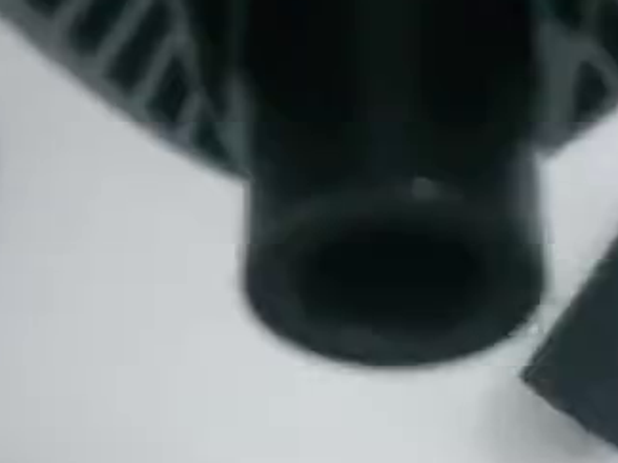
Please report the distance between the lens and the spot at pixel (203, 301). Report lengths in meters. 0.255m.
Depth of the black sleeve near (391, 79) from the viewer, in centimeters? 8.3cm.
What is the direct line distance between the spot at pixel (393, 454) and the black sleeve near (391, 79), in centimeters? 19.4cm.
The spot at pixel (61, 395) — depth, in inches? 9.9in.
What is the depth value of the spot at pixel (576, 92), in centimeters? 8.8cm.
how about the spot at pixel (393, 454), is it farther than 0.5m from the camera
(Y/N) N.
